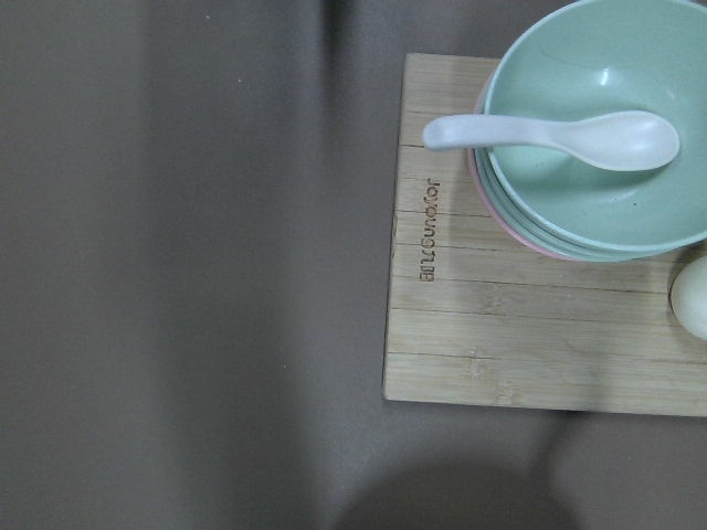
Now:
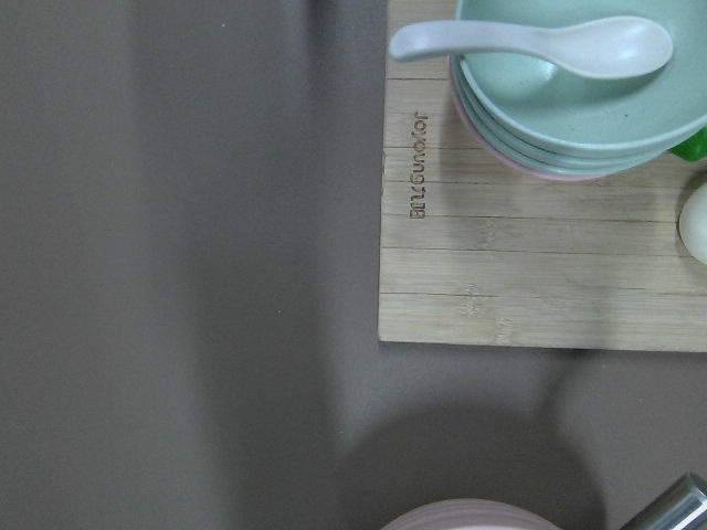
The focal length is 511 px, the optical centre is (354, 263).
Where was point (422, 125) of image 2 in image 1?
[434, 191]
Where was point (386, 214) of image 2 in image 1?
[395, 276]
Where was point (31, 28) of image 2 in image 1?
[41, 71]
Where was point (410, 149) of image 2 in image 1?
[422, 214]
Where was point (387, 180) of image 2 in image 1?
[398, 243]
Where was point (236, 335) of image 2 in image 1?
[241, 388]
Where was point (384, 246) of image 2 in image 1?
[394, 307]
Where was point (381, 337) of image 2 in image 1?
[387, 396]
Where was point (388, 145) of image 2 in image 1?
[400, 209]
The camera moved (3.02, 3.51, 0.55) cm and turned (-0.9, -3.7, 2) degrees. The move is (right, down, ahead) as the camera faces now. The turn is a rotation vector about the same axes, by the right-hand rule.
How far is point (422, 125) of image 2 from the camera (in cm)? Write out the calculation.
Match in image 1: (434, 191)
Lens distortion: small
Without the rotation = (434, 191) rotated by (0.9, 3.7, -2) degrees = (466, 178)
Disparity in y = 178 - 125 = 53 px
Pixels from centre = 178 - 263 = -85 px
Depth = (focal length · move down - pixels from centre · move ahead) / disparity = (511 · 3.51 - (-85) · 0.55) / 53 = (1793.61 - (-46.75)) / 53 = 1840.36 / 53 = 34.7 cm
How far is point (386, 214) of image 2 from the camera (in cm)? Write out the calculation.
Match in image 1: (395, 276)
Lens distortion: small
Without the rotation = (395, 276) rotated by (0.9, 3.7, -2) degrees = (429, 266)
Disparity in y = 266 - 214 = 52 px
Pixels from centre = 266 - 263 = 3 px
Depth = (focal length · move down - pixels from centre · move ahead) / disparity = (511 · 3.51 - 3 · 0.55) / 52 = (1793.61 - 1.65) / 52 = 1791.96 / 52 = 34.5 cm
